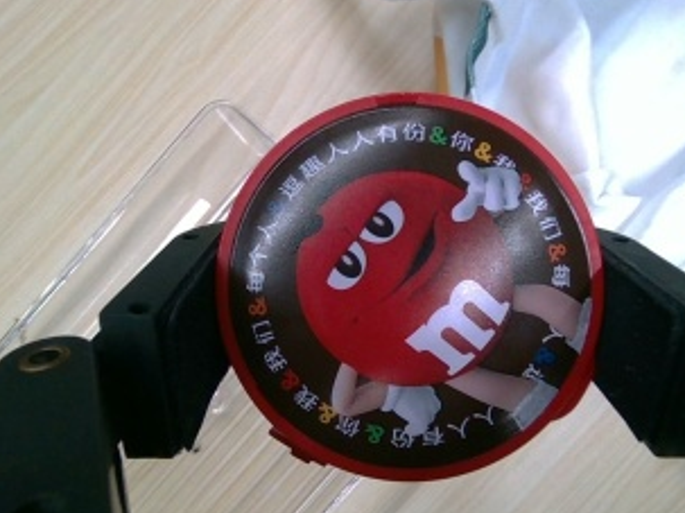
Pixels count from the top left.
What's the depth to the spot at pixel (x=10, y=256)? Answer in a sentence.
The spot at pixel (x=10, y=256) sits about 314 mm away.
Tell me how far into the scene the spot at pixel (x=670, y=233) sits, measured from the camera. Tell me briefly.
229 mm from the camera.
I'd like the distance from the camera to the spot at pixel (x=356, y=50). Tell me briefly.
Approximately 293 mm.
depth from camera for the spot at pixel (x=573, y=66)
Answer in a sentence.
It's about 241 mm away.
